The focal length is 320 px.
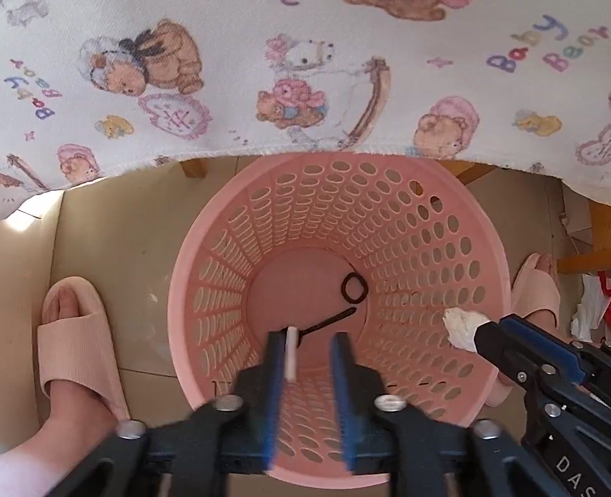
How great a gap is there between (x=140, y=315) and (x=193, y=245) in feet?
0.811

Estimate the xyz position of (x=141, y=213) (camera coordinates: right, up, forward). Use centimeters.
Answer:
(-21.3, 4.7, 37.7)

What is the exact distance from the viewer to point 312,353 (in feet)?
1.276

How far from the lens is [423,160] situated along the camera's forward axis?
8.48 inches

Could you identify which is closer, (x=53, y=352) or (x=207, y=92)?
(x=207, y=92)

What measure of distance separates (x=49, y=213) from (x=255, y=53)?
41.0 cm

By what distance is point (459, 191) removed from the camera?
21.8 centimetres

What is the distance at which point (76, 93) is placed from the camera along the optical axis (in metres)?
0.079

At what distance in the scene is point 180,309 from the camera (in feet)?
0.564

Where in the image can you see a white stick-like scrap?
(290,354)

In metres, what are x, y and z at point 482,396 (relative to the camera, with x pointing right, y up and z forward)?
(0.132, -0.109, 0.194)

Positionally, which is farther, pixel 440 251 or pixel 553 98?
pixel 440 251

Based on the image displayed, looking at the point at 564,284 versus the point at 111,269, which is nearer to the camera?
the point at 111,269

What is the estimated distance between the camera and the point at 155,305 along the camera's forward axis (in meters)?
0.366

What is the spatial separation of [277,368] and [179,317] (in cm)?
10.0

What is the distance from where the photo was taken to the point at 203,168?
0.392 meters

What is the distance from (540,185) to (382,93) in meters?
0.604

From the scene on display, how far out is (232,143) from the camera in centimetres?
11.6

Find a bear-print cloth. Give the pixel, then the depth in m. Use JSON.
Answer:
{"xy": [308, 40], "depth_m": 0.075}

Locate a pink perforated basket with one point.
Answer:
(224, 307)

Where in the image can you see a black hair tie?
(353, 287)
